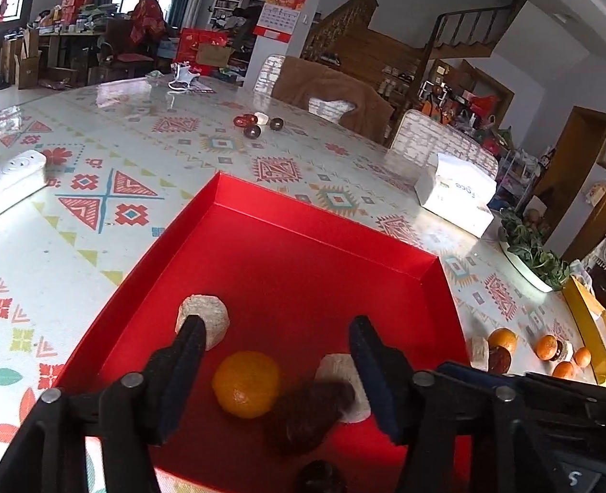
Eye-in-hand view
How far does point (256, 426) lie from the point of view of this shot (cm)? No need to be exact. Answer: 14
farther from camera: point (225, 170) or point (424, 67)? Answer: point (424, 67)
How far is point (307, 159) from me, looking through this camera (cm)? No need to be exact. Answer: 46
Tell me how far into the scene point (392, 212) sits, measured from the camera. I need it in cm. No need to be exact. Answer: 42
